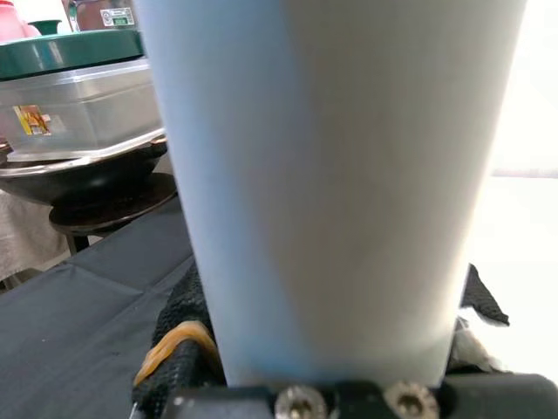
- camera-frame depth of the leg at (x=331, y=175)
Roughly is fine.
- 5 cm.
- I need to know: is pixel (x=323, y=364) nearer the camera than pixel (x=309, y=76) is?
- No.
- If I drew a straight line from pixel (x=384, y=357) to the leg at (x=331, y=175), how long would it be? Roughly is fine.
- 4 cm.
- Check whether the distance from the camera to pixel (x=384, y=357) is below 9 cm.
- Yes.
